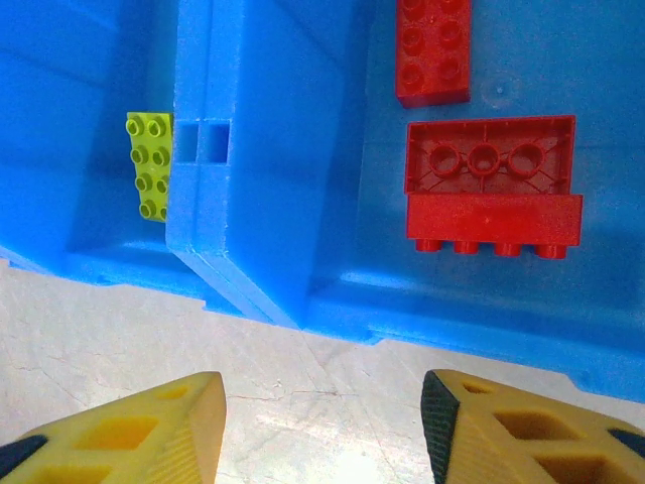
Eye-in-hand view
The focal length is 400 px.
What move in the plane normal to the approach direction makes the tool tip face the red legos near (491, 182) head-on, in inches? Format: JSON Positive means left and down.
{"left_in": -3, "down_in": -1}

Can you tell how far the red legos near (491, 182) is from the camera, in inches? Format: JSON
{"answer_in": 6}

